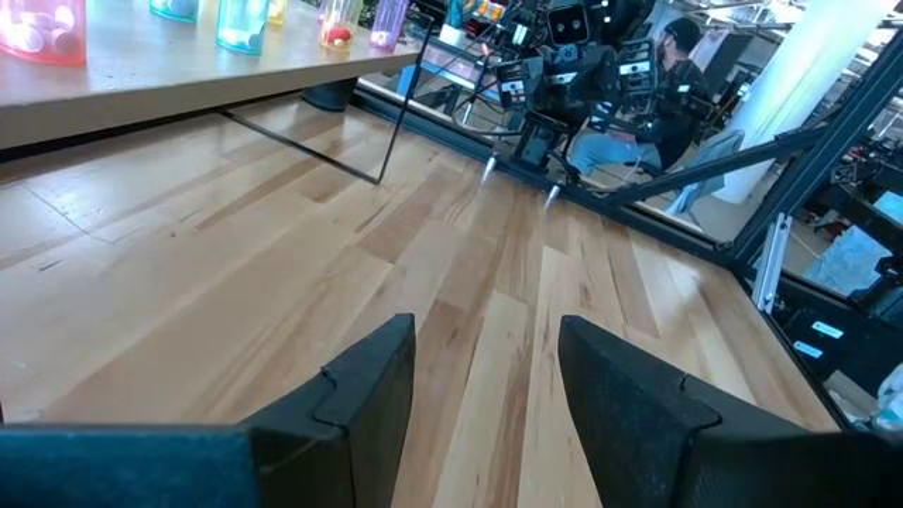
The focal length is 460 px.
For alignment with the pink bottle near (43, 23), the direction of travel is left.
The gripper's remaining advance to be level with the pink bottle near (43, 23) is 6 centimetres.
In the wrist camera image, pointing straight at the pink bottle near (43, 23) requires the gripper to move up.
